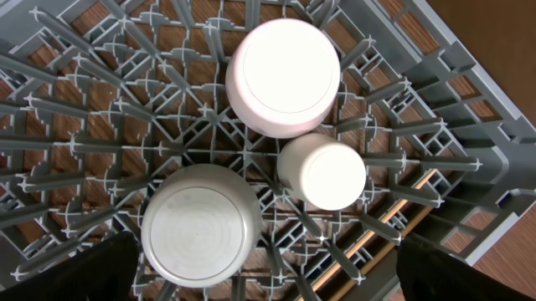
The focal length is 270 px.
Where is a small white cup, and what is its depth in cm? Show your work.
Position in the image: (321, 166)
Opposite edges: (308, 201), (334, 139)
Size in pixels = √((334 - 308)² + (201 - 139)²) = 67 px
True size ≈ 5.5 cm
Distance = focal length × true size / size in pixels = 270 × 5.5 / 67 = 22.2 cm
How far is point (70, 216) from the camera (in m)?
0.286
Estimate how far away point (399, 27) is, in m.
0.284
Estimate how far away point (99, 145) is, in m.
0.295
